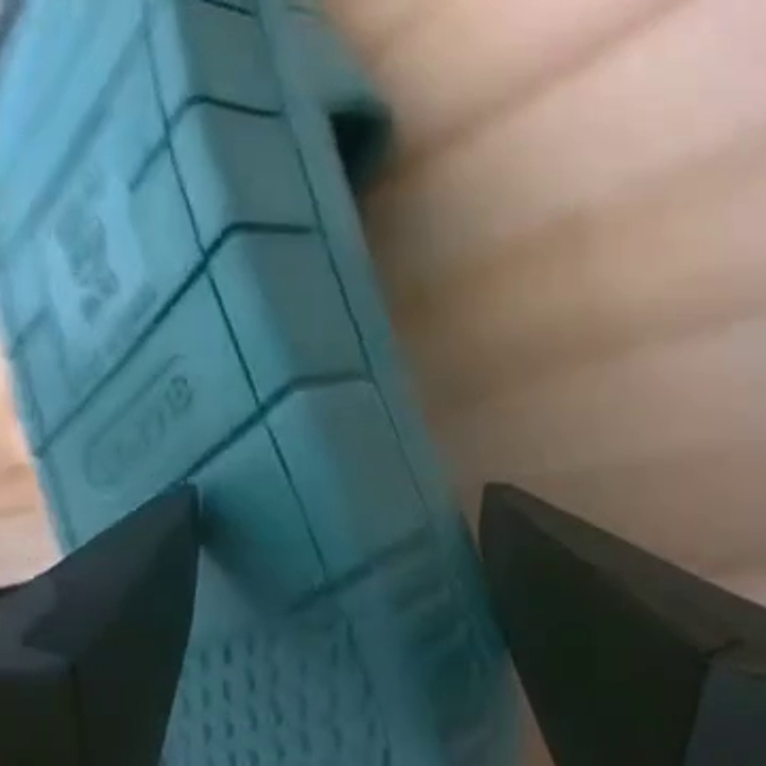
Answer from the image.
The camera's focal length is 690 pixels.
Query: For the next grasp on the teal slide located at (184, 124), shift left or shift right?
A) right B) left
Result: B
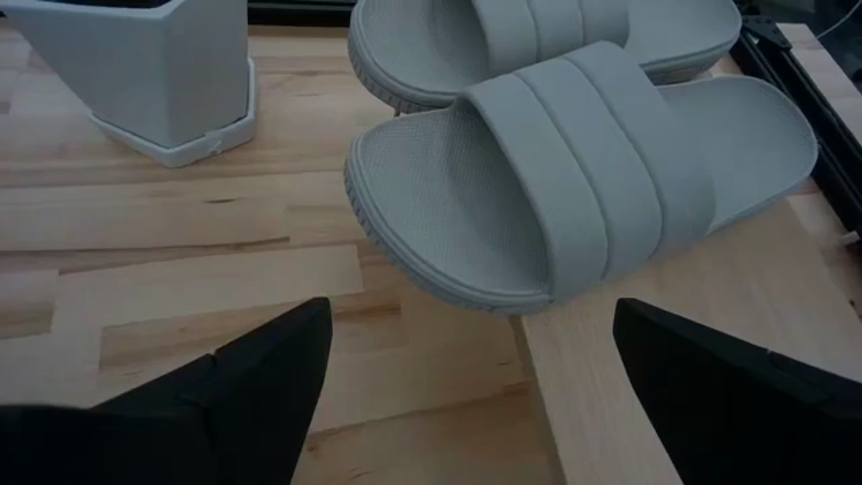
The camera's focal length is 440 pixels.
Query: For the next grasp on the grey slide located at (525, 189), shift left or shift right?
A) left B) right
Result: B
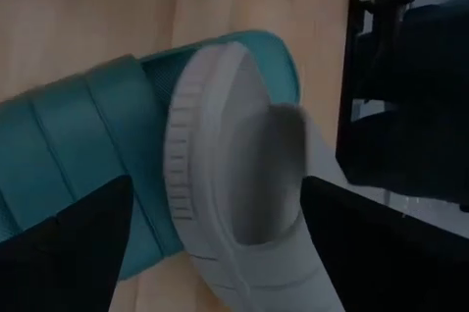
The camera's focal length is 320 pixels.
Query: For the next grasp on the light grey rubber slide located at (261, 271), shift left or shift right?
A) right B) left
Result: A
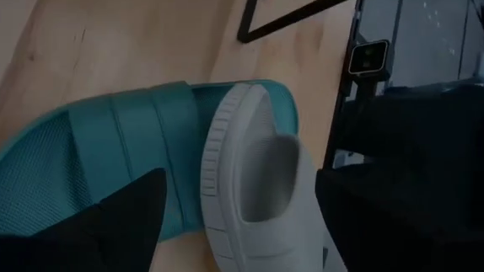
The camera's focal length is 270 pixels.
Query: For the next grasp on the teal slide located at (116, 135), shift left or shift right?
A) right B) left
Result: B
